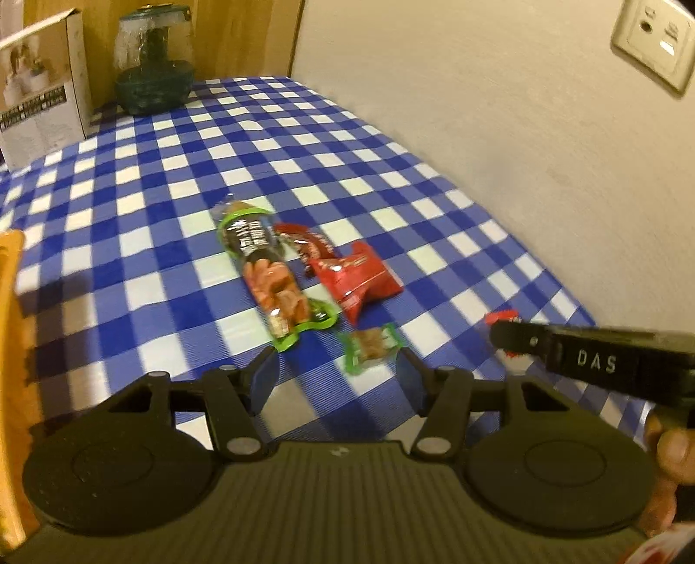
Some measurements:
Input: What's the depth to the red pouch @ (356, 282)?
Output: 20.1 centimeters.
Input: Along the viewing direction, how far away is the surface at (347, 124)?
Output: 42.9 centimeters.
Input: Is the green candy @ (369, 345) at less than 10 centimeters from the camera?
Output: No.
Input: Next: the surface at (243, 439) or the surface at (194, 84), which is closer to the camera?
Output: The surface at (243, 439).
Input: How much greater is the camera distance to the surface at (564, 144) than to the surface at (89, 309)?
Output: 6.9 centimeters.
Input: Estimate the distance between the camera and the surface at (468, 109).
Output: 31.7 centimeters.
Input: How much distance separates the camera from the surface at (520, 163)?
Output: 29.2 centimeters.
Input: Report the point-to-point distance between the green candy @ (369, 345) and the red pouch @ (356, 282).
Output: 4.0 centimeters.
